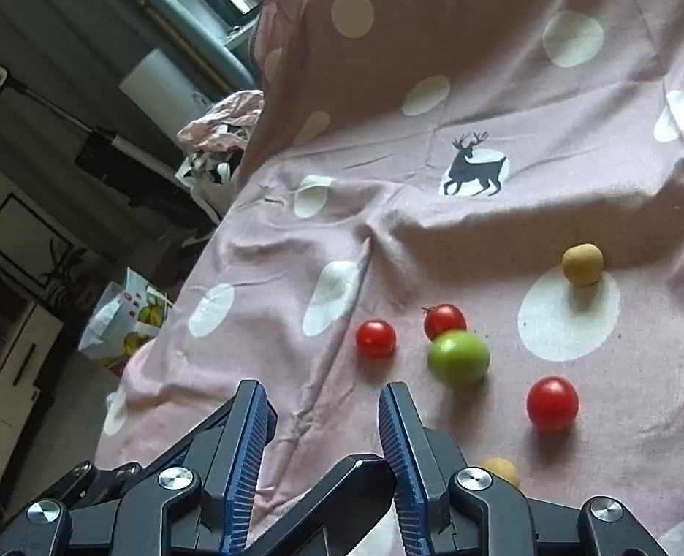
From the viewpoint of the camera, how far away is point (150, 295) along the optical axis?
3.505ft

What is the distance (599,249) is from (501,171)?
14.0cm

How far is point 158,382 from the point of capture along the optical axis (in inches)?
18.14

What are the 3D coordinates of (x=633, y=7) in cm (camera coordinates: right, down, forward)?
(28.9, -26.4, 31.4)

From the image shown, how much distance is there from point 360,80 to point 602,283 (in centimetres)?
45.6

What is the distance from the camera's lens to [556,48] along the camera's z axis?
37.4cm

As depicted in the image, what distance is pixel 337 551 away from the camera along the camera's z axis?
7.7 centimetres

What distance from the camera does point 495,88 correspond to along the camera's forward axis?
16.47 inches

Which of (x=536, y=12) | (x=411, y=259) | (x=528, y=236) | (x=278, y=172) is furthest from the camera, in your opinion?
(x=278, y=172)

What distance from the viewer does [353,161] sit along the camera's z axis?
51.6 cm

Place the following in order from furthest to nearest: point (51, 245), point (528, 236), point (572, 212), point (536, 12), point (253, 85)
1. point (51, 245)
2. point (253, 85)
3. point (536, 12)
4. point (528, 236)
5. point (572, 212)

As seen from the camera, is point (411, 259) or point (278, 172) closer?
point (411, 259)

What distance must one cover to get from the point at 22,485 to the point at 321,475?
202.0 centimetres

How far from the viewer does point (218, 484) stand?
0.249 feet

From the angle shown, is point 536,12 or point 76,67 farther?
point 76,67

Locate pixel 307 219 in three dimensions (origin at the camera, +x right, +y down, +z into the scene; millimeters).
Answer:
(-38, -65, 494)

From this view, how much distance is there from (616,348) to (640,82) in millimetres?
252

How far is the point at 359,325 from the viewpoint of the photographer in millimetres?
331

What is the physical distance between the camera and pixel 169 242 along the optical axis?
73.56 inches

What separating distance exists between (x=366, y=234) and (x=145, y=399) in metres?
0.30

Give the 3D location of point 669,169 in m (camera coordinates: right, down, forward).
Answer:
(0.201, -0.066, 0.217)

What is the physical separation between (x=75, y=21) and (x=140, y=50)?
0.28m

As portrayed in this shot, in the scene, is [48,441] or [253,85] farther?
[48,441]
